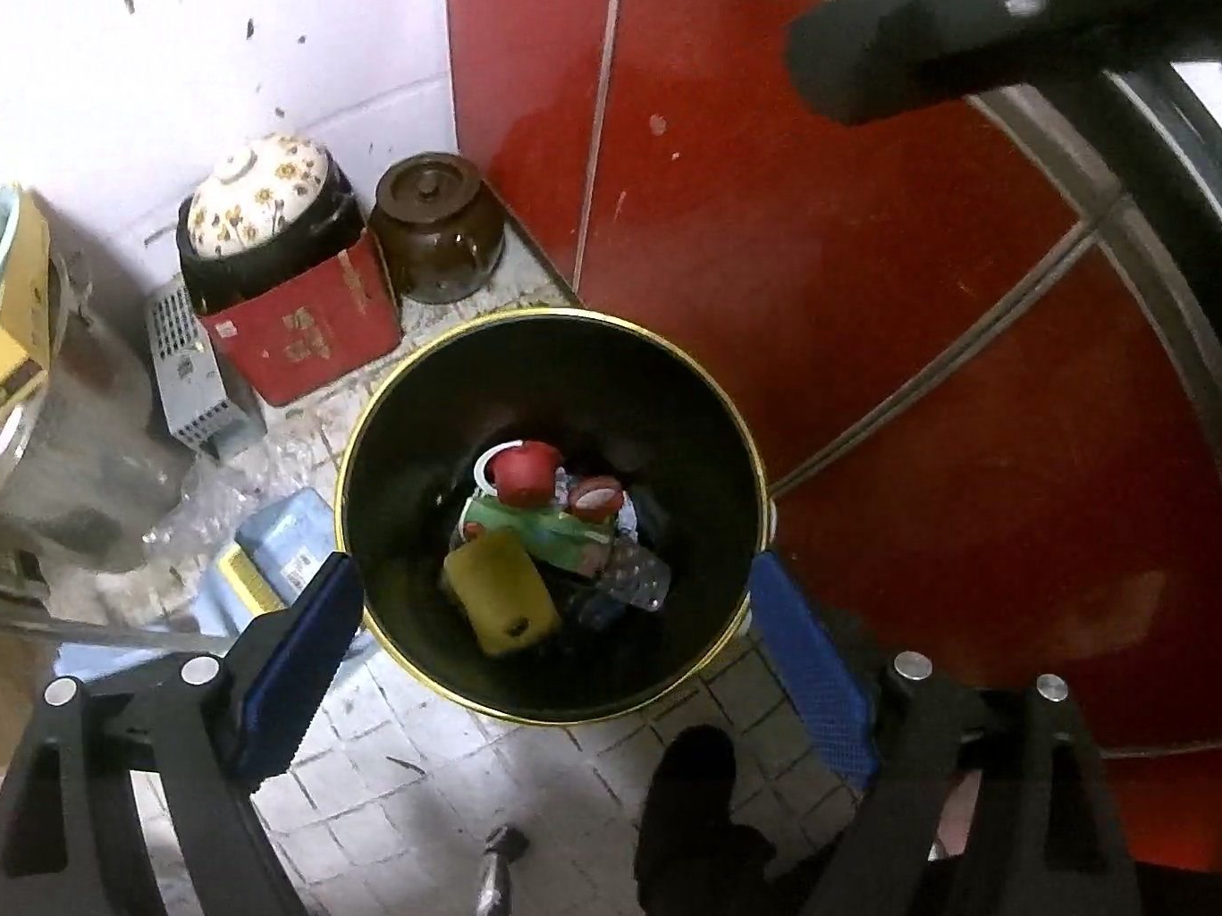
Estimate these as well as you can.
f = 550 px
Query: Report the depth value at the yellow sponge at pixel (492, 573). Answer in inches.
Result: 16.1
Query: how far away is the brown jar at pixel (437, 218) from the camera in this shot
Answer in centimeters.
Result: 74.9
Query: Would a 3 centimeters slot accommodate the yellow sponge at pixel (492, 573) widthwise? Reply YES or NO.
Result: NO
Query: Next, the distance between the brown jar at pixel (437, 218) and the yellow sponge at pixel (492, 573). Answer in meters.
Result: 0.540
